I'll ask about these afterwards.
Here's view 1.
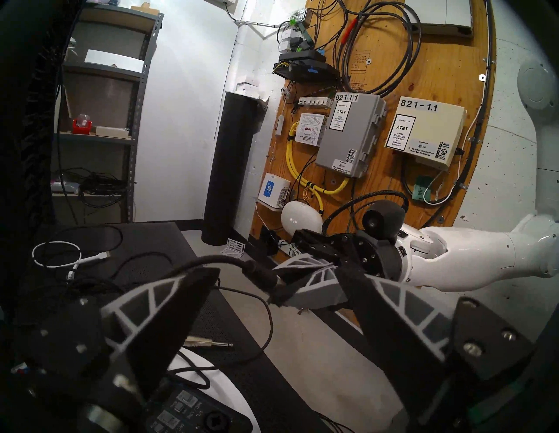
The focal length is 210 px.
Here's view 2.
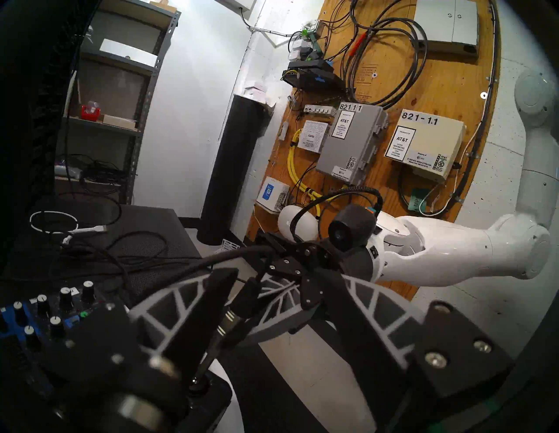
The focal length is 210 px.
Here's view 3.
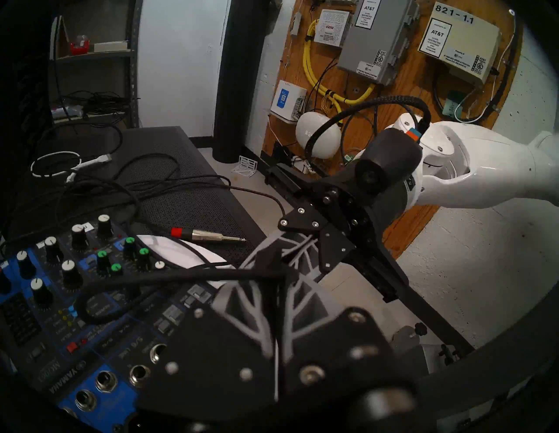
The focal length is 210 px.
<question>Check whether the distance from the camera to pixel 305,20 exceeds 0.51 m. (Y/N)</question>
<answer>Y.</answer>
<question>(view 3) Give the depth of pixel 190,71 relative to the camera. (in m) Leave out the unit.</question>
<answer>1.362</answer>
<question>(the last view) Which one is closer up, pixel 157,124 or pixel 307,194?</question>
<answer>pixel 307,194</answer>
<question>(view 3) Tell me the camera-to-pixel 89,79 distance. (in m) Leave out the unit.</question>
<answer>0.988</answer>
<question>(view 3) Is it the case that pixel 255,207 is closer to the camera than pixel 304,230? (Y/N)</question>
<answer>N.</answer>
